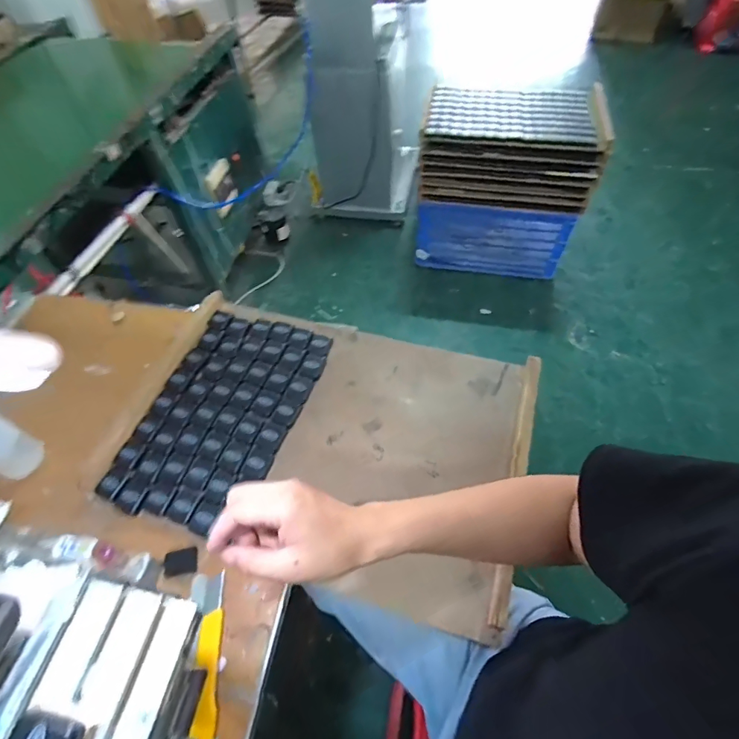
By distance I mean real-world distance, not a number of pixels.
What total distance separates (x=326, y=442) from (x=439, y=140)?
1161 mm

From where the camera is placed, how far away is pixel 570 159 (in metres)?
1.324

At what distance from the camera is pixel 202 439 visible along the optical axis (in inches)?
25.37

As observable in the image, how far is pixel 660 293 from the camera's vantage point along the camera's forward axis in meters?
1.713

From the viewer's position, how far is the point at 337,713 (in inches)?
38.95

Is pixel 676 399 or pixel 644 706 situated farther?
pixel 676 399

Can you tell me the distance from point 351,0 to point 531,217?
909mm

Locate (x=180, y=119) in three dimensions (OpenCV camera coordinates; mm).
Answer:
(-558, -738, 1263)

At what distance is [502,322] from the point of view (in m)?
1.682

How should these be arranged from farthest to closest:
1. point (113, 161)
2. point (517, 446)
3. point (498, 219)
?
1. point (498, 219)
2. point (113, 161)
3. point (517, 446)

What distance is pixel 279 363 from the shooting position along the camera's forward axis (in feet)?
2.362

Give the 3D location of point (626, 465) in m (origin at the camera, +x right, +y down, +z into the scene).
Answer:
(0.193, 0.072, 0.321)

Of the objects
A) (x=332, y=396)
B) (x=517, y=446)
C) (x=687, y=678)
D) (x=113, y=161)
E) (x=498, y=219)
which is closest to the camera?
(x=687, y=678)

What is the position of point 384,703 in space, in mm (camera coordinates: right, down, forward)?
(34, 791, 1013)

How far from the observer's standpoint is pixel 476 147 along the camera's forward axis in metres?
1.392

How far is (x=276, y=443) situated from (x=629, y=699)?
50.1 centimetres

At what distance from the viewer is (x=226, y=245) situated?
1606 millimetres

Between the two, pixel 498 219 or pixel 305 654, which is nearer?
pixel 305 654

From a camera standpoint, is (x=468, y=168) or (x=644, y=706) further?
(x=468, y=168)

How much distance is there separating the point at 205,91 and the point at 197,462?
1.237 m

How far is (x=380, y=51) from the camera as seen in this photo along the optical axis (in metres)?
1.466

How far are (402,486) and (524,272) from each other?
1462mm

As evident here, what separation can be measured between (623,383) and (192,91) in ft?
5.492
